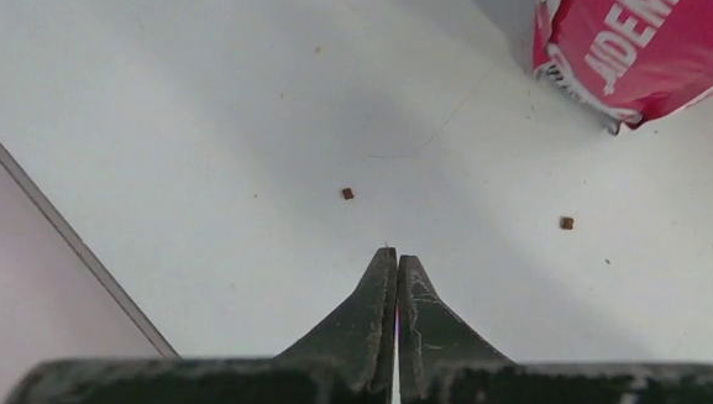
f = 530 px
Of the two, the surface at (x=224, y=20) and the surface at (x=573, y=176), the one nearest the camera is the surface at (x=573, y=176).
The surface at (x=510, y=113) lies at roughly 37 cm from the camera.
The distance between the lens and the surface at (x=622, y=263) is 36 cm.
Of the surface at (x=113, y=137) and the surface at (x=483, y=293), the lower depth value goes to the surface at (x=483, y=293).
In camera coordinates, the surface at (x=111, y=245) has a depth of 46 cm.
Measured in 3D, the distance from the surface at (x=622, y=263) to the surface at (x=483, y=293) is 10 cm.
